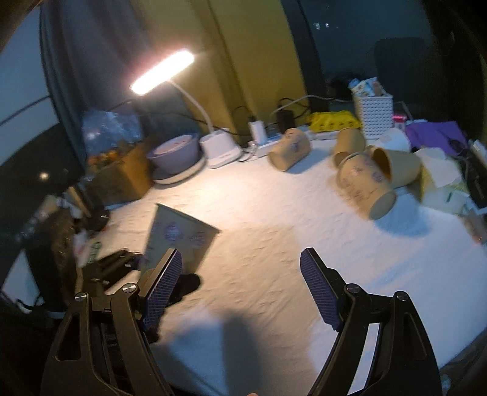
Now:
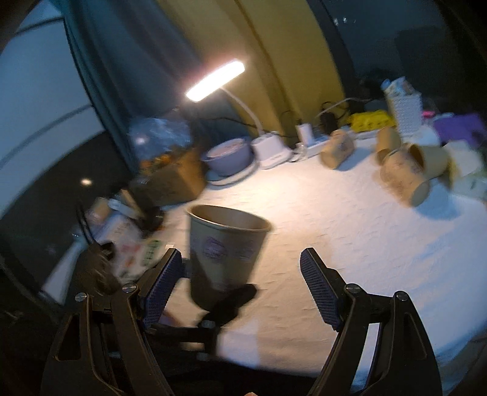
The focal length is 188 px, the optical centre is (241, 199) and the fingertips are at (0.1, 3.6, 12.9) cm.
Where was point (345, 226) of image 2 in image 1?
[288, 239]
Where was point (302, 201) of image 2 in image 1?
[242, 207]
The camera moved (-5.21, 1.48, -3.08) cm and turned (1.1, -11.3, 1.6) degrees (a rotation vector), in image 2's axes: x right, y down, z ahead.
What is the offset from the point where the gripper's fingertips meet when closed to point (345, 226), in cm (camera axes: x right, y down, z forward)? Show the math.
In image 1: (288, 239)
Lens distortion: too large to triangulate
Estimated depth ≈ 26.4 cm
Right of the camera ≈ 16.7 cm
Down from the camera ≈ 4.3 cm
Offset = (right, down, depth) - fingertips = (16.7, 4.3, 26.4) - (0.1, 3.6, 12.9) = (16.6, 0.7, 13.5) cm
Between the fingers? no
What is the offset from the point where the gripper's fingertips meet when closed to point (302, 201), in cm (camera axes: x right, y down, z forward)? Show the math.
In image 1: (242, 207)
Lens distortion: too large to triangulate
Estimated depth ≈ 36.4 cm
Right of the camera ≈ 12.2 cm
Down from the camera ≈ 0.4 cm
Offset = (right, down, depth) - fingertips = (12.2, 0.4, 36.4) - (0.1, 3.6, 12.9) = (12.1, -3.2, 23.5) cm
Between the fingers? no
